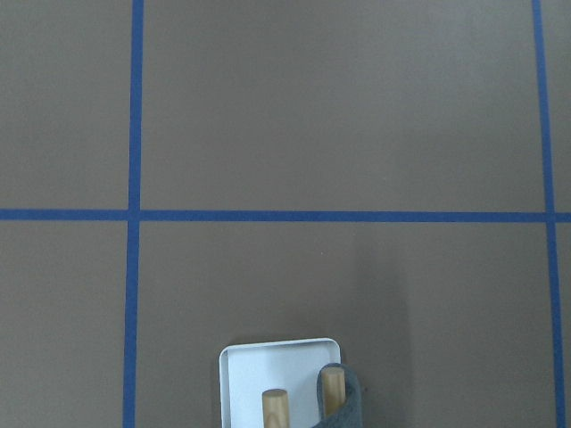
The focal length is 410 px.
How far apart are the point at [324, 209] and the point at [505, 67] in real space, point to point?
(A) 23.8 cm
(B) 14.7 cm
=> A
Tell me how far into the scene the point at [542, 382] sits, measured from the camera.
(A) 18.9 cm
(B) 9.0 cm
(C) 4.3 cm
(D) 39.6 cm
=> D
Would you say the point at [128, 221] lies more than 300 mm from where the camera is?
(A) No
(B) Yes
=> B
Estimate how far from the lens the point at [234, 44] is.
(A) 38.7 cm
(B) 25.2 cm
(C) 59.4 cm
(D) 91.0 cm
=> A
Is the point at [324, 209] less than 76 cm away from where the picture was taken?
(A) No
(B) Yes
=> B
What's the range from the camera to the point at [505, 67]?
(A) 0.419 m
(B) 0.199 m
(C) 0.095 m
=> A
